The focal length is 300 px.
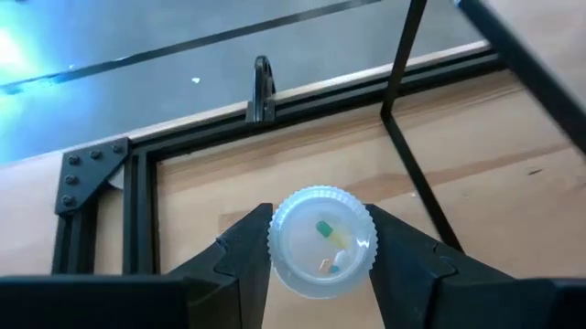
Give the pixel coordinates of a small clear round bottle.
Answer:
(322, 241)

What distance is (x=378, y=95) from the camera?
0.28m

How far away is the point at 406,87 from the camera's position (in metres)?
0.29

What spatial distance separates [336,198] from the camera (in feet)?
0.31

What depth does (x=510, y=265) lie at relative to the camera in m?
0.21

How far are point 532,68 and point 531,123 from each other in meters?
0.19

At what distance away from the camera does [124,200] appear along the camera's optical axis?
24.5 cm

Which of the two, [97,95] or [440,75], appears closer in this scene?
[440,75]

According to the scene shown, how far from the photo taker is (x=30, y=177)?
284 mm

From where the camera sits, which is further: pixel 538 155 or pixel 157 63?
pixel 157 63

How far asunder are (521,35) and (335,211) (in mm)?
105

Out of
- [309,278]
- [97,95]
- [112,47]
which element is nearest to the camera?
[309,278]

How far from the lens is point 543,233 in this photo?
8.59 inches

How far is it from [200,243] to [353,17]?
5.018 feet

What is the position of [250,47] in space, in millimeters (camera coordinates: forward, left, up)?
(1444, 217, 586)

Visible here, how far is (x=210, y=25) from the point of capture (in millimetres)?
1509

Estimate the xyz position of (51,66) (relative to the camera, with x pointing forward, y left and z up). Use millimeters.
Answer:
(1470, 1219, 505)

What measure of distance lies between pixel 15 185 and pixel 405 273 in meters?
0.36
